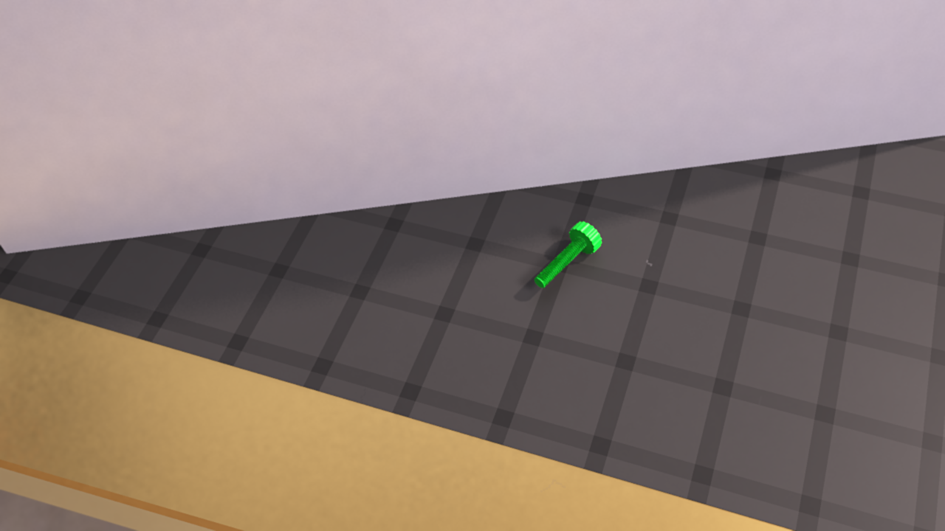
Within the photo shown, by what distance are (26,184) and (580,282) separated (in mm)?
204

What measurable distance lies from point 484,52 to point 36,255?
0.634ft

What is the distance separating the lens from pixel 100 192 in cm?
36.8

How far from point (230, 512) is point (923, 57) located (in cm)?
29.0

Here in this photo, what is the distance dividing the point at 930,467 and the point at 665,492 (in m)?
0.084

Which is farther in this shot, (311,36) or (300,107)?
(300,107)

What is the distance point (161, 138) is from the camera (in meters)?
0.350

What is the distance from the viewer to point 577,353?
34.7cm

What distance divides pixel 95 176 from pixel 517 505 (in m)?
0.191

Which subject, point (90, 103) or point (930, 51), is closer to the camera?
point (90, 103)

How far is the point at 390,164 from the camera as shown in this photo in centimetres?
37.4

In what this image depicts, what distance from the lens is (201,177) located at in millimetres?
368

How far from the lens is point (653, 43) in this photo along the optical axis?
0.342 m

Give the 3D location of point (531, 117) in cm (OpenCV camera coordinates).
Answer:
(2.1, -5.4, 36.3)

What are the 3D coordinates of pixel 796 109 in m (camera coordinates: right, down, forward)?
(0.122, -0.059, 0.376)

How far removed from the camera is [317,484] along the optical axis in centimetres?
32.3

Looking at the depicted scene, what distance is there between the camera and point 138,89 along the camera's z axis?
1.088 ft

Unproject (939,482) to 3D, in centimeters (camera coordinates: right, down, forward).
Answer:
(14.6, 6.8, 31.1)

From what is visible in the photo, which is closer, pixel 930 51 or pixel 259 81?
pixel 259 81

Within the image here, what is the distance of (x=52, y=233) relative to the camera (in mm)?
383

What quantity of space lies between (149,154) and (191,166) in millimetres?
15
